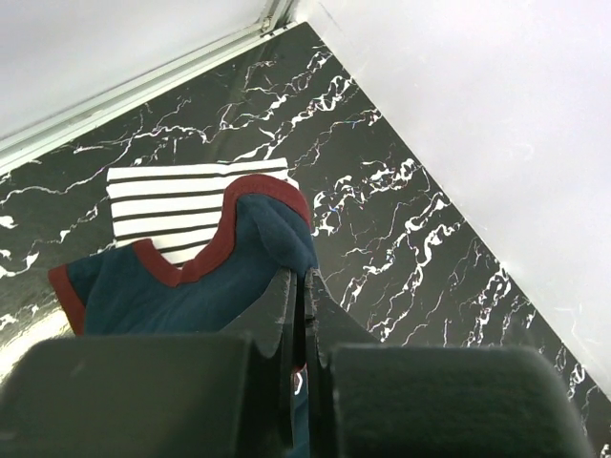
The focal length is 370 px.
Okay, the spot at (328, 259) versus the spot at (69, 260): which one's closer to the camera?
spot at (69, 260)
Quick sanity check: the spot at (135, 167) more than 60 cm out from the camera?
Nope
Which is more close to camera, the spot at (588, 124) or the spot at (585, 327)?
spot at (588, 124)
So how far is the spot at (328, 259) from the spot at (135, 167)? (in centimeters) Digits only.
24.6
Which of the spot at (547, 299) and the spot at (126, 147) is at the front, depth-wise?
spot at (126, 147)
